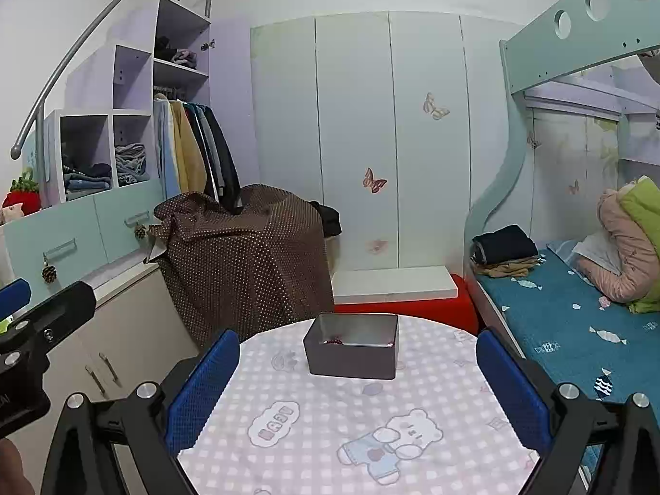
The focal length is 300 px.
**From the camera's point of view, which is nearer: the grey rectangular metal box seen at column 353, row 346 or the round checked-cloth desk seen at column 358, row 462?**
round checked-cloth desk

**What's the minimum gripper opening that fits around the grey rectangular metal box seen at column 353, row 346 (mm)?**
147

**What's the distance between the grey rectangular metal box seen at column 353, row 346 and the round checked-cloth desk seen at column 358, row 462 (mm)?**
182

